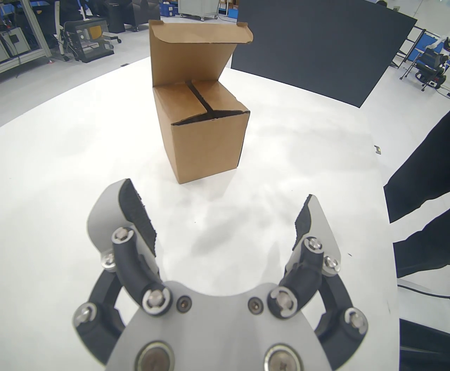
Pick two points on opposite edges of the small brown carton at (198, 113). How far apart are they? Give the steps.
True size ≈ 14.9 cm
Edges: (197, 179), (201, 23)
Size in the image = sqrt((201 - 197)^2 + (179 - 23)^2) = 156 px
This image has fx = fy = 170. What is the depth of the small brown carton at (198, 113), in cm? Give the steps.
Distance = focal length * true size / size in the image = 170 * 14.9 / 156 = 16.2 cm
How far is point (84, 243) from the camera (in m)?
0.156
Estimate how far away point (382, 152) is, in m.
1.514
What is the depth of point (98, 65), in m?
2.089
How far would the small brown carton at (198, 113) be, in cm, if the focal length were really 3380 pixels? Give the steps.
Distance = focal length * true size / size in the image = 3380 * 14.9 / 156 = 322.8 cm
